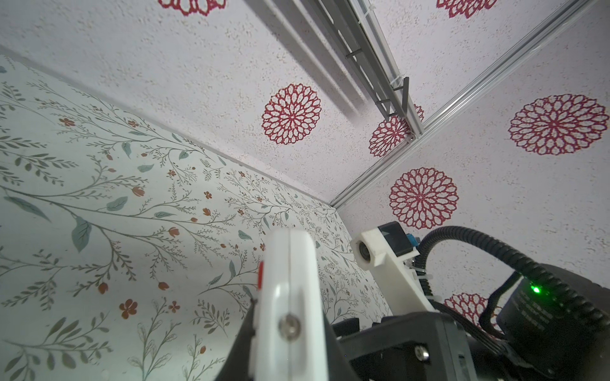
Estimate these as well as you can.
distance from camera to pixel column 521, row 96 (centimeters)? about 63.3 centimeters
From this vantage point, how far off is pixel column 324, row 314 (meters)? about 0.076 meters
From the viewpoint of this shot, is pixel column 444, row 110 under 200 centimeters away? yes
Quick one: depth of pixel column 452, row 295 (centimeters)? about 63.2 centimeters
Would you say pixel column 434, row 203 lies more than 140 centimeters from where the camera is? no
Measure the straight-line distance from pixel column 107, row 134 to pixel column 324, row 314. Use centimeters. about 40.3 centimeters
